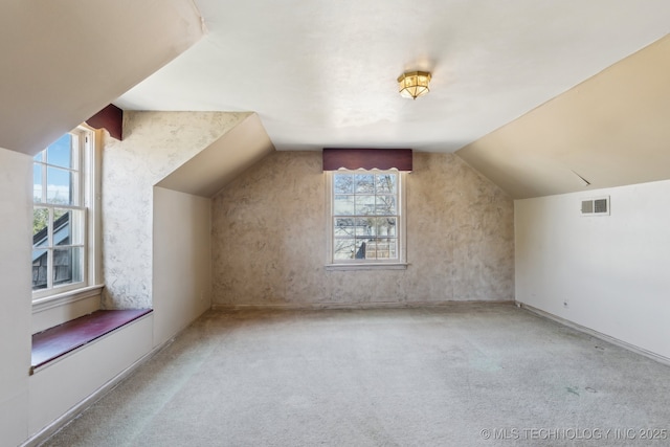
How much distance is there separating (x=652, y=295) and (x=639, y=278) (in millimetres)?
196

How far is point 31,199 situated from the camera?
2.05 metres

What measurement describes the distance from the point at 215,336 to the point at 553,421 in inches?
127

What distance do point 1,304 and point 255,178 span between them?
3531 millimetres

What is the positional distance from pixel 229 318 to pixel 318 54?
11.8 feet

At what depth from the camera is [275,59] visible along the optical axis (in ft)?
7.60

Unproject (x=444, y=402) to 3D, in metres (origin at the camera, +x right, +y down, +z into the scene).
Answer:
(0.79, 1.28, 2.45)

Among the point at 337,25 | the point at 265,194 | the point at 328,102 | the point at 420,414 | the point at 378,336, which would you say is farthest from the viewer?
the point at 265,194

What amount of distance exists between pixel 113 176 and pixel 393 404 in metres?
3.18

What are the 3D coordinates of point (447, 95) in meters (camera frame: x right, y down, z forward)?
(0.97, -1.10, 2.95)

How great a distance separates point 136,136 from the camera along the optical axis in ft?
10.8

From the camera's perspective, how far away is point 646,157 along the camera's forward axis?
298cm

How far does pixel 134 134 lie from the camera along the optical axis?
3.29m

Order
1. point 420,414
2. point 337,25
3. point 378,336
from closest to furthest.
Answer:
point 337,25 → point 420,414 → point 378,336

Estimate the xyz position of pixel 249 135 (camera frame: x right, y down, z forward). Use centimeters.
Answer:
(-96, -99, 385)

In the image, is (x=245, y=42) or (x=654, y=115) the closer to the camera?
(x=245, y=42)

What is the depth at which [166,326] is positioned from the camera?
11.9ft

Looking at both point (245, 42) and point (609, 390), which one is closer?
point (245, 42)

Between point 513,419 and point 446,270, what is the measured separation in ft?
10.4

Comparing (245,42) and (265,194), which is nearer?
(245,42)

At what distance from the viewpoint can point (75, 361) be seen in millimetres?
2320

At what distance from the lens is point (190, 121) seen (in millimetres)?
3348

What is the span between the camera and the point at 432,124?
3785 mm
